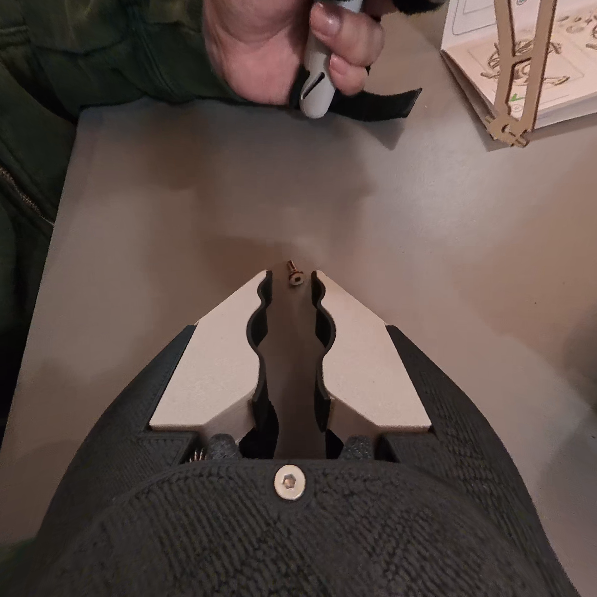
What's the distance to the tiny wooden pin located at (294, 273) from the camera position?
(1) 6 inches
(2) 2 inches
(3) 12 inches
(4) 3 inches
(1) 6 inches

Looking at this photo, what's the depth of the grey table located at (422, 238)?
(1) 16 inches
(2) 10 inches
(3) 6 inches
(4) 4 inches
(3) 6 inches

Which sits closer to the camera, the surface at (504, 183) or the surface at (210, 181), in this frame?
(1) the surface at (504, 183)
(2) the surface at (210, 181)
(1) the surface at (504, 183)

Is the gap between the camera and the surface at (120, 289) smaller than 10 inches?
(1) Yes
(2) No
(1) Yes

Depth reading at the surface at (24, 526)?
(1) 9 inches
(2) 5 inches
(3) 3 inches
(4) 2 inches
(2) 5 inches

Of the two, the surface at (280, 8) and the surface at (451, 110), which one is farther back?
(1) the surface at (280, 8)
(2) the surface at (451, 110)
(2) the surface at (451, 110)

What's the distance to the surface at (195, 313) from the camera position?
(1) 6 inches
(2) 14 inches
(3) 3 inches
(1) 6 inches

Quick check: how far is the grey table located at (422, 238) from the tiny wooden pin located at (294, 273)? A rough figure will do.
3 inches

